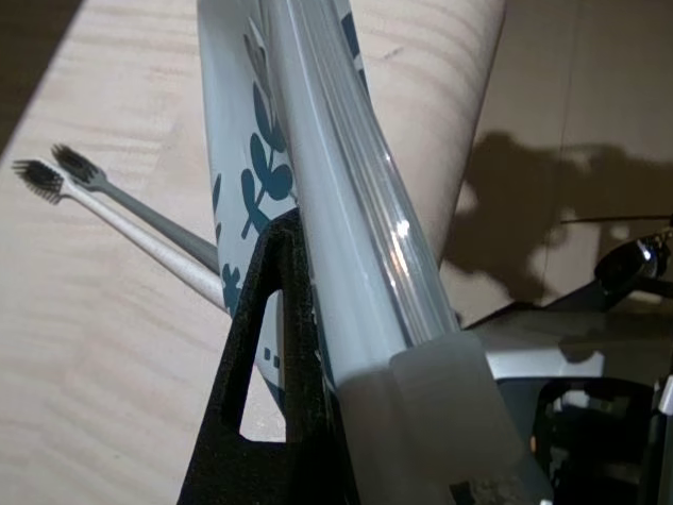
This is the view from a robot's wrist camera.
Now determine: the spot at pixel 599,11 or the toothbrush at pixel 140,237, which is farther from the camera?

The spot at pixel 599,11 is farther.

The spot at pixel 24,2 and the spot at pixel 21,487: which one is nearer to the camera?

That's the spot at pixel 21,487.

Estimate the camera's range to the spot at pixel 483,32.

I'd say 13.8 in.

I want to know how far the spot at pixel 406,138 is from the camera.

Close to 12.4 in.

